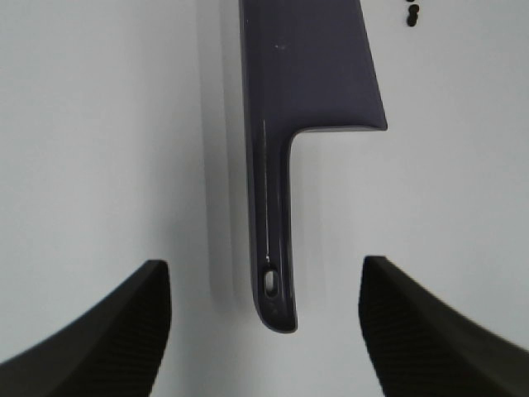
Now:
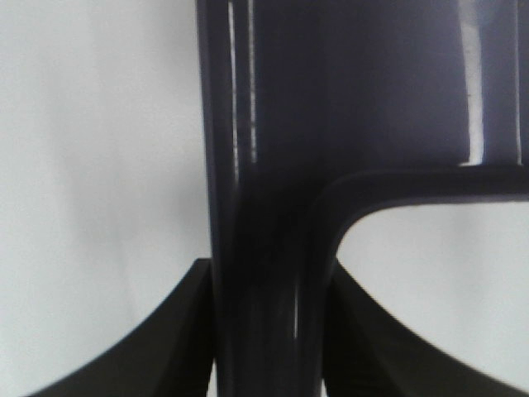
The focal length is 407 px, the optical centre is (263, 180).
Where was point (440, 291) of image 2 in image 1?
[357, 190]
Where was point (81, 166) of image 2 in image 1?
[161, 103]
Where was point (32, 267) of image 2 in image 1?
[126, 161]
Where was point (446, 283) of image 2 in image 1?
[360, 185]
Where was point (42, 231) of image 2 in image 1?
[135, 139]
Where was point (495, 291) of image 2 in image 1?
[387, 191]
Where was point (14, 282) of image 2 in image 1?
[114, 169]
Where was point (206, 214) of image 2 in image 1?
[227, 135]
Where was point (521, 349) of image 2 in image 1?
[406, 230]
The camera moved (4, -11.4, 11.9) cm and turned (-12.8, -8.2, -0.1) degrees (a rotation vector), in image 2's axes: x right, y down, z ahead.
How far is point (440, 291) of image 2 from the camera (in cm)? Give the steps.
In image 1: (357, 190)
Lens distortion: small
With the camera's turn undone = (357, 190) rotated by (12.8, 8.2, 0.1) degrees = (424, 96)
Disparity in y = 96 - 291 = -195 px
Pixels from centre = 96 - 180 = -84 px
Depth = (focal length * move down - pixels from centre * move ahead) / disparity = (407 * (-11.4) - (-84) * 11.9) / (-195) = (-4639.8 - (-999.6)) / (-195) = -3640.2 / (-195) = 18.7 cm
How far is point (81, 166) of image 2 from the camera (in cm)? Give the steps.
In image 1: (161, 103)
Lens distortion: small
With the camera's turn undone = (161, 103) rotated by (12.8, 8.2, 0.1) degrees = (217, 6)
Disparity in y = 6 - 166 = -160 px
Pixels from centre = 6 - 180 = -174 px
Depth = (focal length * move down - pixels from centre * move ahead) / disparity = (407 * (-11.4) - (-174) * 11.9) / (-160) = (-4639.8 - (-2070.6)) / (-160) = -2569.2 / (-160) = 16.1 cm
